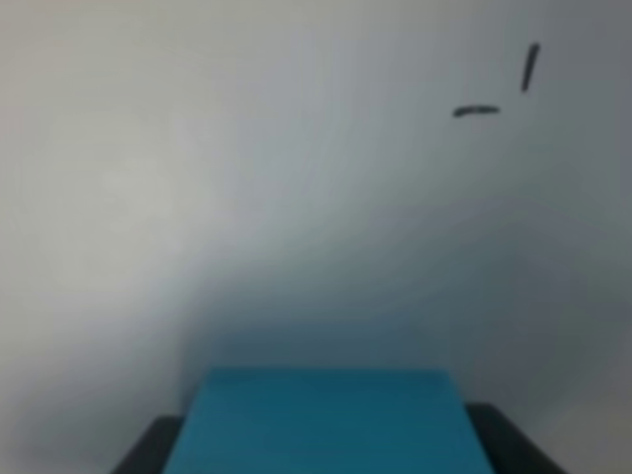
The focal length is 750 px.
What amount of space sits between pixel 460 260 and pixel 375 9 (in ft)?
0.138

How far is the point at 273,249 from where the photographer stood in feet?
0.406

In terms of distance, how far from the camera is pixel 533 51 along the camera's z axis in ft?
0.390

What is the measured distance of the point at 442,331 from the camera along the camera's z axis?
0.127 metres

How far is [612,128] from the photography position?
0.121m

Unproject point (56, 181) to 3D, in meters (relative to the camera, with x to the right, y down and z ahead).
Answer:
(-0.042, -0.009, 0.122)

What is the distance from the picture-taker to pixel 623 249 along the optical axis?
0.125 m

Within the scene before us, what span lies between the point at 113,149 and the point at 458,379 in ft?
0.225

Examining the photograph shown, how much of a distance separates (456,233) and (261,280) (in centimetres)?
3.3

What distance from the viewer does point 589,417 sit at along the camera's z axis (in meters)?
0.130

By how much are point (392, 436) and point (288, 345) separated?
0.094ft

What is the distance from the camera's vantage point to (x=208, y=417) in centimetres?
10.8

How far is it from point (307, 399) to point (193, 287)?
27 millimetres

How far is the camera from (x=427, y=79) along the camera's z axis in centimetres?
11.9

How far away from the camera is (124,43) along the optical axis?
0.118 metres

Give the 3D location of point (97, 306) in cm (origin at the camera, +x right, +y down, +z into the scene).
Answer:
(-3.7, 1.2, 12.5)

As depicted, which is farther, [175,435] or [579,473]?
[579,473]

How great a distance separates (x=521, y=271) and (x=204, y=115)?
0.188 feet

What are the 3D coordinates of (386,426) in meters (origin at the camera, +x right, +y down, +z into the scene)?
(0.010, 0.027, 0.107)
